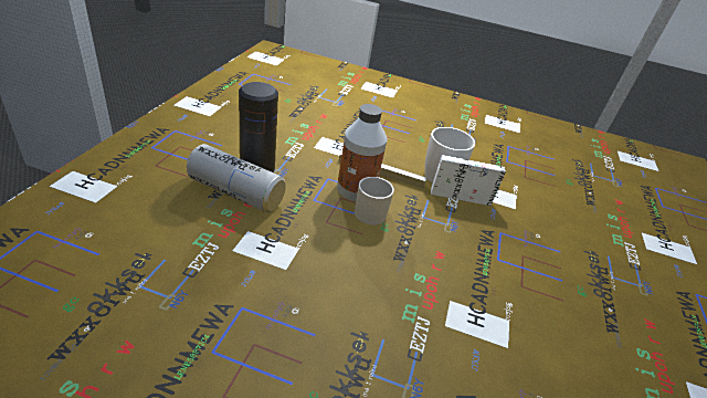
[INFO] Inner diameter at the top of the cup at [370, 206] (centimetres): 4.5cm
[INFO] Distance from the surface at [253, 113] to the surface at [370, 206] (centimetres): 20.1cm
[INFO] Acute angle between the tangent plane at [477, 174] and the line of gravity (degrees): 0 degrees
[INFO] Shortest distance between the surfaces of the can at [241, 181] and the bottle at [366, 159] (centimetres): 8.5cm
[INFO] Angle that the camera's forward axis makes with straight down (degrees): 52 degrees
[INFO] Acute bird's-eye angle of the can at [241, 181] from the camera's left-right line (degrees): 26 degrees
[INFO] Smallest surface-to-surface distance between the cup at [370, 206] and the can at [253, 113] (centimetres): 13.9cm
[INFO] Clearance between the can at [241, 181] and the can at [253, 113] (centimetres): 1.1cm
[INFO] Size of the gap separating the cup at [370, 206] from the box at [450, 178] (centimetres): 9.2cm
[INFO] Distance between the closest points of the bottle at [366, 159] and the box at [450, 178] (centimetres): 8.9cm
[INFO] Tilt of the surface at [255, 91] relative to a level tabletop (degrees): 1 degree
